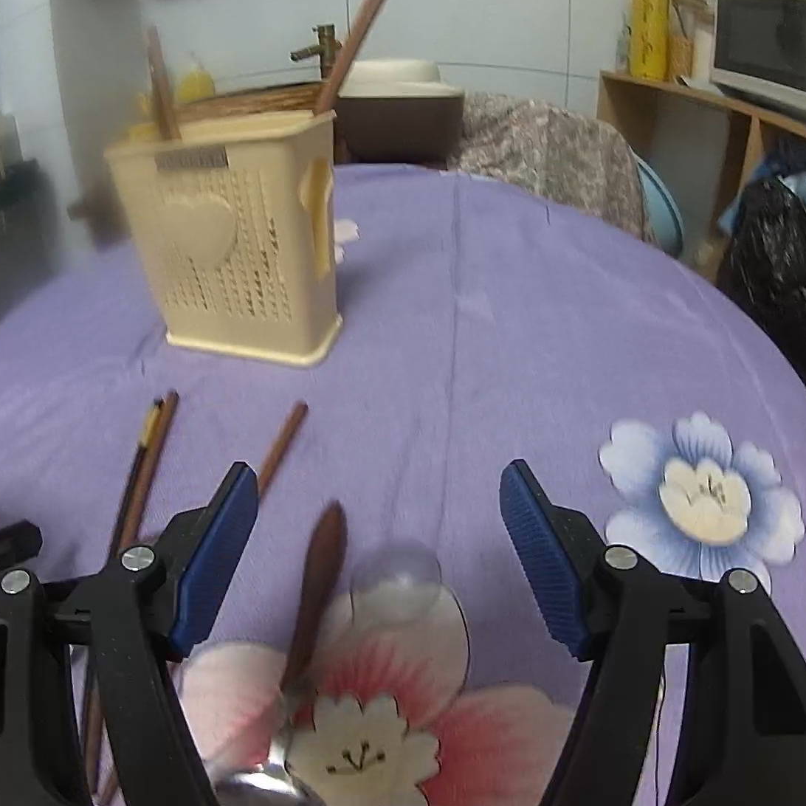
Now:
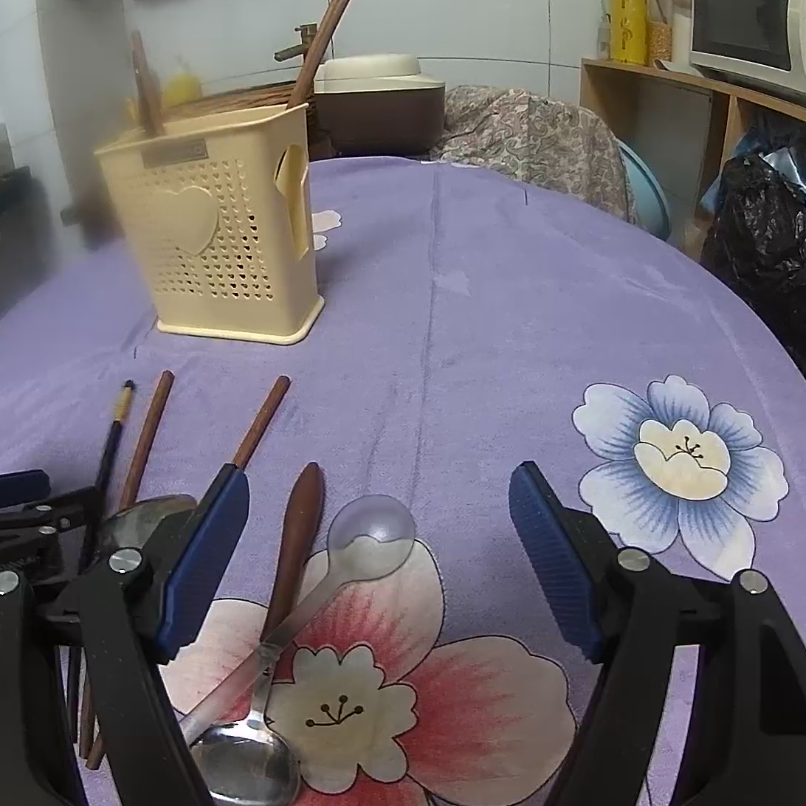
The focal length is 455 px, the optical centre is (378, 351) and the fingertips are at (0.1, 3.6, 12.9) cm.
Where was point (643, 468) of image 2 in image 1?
[667, 510]
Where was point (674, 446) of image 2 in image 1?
[698, 487]
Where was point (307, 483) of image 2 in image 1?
[328, 523]
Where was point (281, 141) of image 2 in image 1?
[306, 153]
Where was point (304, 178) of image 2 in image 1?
[328, 193]
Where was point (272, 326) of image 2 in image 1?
[289, 346]
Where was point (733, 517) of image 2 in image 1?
[751, 561]
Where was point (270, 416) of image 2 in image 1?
[286, 444]
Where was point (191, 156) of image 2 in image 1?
[209, 164]
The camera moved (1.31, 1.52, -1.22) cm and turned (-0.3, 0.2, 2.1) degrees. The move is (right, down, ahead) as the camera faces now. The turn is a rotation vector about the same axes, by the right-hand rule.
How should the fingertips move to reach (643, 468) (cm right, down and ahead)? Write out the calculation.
In image 1: (667, 510)
Lens distortion: too large to triangulate
Estimated depth ≈ 20.5 cm
Right of the camera ≈ 14.0 cm
Down from the camera ≈ 6.2 cm
Offset = (right, down, depth) - fingertips = (14.0, 6.2, 20.5) - (0.1, 3.6, 12.9) = (13.9, 2.6, 7.6) cm
Would closing now pinch that exact spot? no
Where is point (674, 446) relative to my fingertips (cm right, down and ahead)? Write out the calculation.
In image 1: (698, 487)
Lens distortion: too large to triangulate
Estimated depth ≈ 21.2 cm
Right of the camera ≈ 16.7 cm
Down from the camera ≈ 5.3 cm
Offset = (right, down, depth) - fingertips = (16.7, 5.3, 21.2) - (0.1, 3.6, 12.9) = (16.6, 1.7, 8.3) cm
Would closing now pinch that exact spot? no
